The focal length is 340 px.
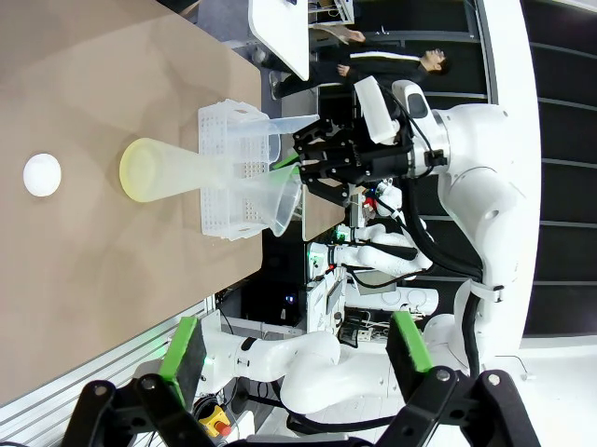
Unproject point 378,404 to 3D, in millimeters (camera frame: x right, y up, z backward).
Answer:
(914, -1955, -3364)

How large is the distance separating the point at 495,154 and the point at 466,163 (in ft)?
0.16

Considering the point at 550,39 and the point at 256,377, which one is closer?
the point at 256,377

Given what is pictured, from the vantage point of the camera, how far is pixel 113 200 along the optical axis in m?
0.46

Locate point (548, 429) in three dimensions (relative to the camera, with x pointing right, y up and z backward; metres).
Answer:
(2.841, -2.259, -2.537)

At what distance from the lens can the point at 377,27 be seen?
15.615 feet

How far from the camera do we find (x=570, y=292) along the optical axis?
4.01 metres

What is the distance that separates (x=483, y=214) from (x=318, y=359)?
0.52 meters

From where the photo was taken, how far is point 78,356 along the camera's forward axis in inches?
15.26

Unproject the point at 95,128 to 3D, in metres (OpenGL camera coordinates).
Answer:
(-0.290, 0.148, -0.413)

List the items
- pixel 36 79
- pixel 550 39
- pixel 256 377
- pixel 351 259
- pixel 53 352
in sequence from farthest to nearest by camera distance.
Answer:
pixel 550 39 → pixel 351 259 → pixel 256 377 → pixel 53 352 → pixel 36 79

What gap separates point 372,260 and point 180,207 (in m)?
1.38

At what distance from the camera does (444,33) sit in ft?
14.45

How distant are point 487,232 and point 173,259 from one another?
526 mm

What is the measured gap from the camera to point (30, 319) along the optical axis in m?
0.32

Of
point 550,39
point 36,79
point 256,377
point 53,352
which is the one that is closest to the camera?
point 36,79

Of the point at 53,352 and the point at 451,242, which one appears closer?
the point at 53,352

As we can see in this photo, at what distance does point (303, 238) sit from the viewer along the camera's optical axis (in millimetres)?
1890

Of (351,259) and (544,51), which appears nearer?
(351,259)

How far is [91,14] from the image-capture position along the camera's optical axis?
357 mm

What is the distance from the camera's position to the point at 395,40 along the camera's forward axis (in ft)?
15.53

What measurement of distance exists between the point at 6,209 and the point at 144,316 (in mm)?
305

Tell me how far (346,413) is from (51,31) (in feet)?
12.48
